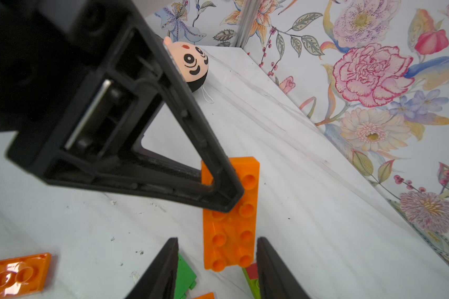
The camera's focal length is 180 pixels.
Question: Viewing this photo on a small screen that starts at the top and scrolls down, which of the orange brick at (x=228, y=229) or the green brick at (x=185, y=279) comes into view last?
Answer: The green brick

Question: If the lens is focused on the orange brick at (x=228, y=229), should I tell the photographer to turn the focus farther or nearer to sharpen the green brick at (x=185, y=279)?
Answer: Farther

